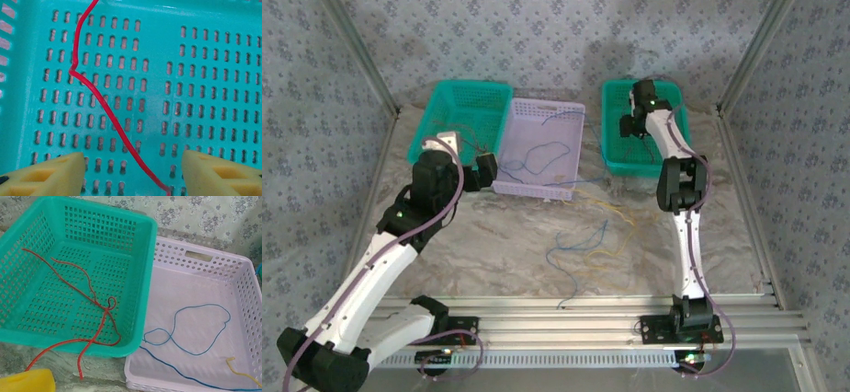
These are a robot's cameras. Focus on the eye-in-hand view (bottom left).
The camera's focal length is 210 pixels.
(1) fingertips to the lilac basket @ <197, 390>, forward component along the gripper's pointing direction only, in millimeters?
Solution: 144 mm.
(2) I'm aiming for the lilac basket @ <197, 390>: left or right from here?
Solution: Right for the lilac basket @ <197, 390>.
